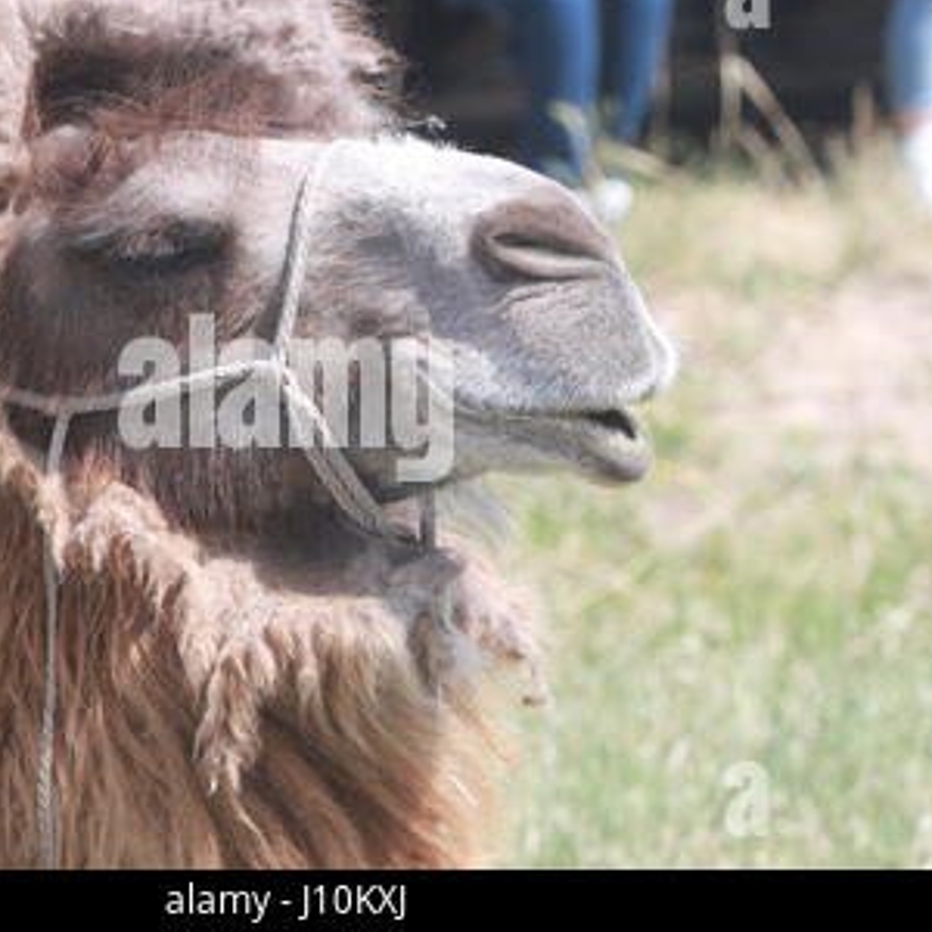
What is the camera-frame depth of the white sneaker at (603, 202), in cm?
738.5
